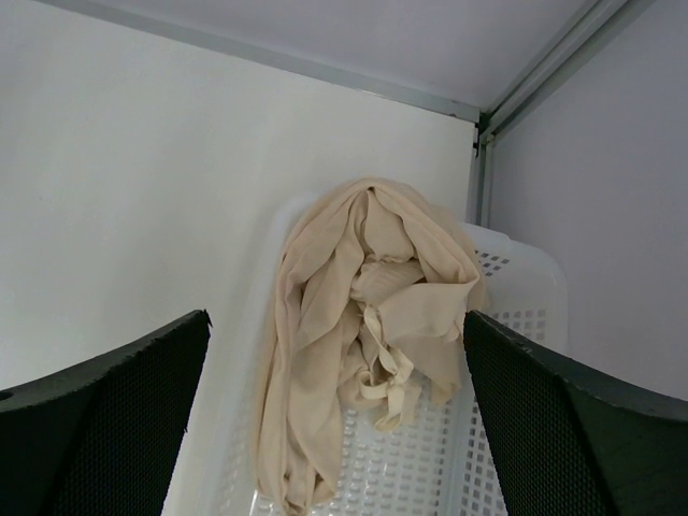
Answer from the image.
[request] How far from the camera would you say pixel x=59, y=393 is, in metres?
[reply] 0.077
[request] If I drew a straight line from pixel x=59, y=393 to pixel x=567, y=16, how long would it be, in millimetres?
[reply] 488
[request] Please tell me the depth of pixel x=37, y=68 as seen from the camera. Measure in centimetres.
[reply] 42.6
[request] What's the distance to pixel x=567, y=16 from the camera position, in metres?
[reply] 0.396
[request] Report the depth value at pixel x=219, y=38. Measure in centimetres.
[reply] 48.0
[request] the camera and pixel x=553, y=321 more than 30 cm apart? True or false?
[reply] True
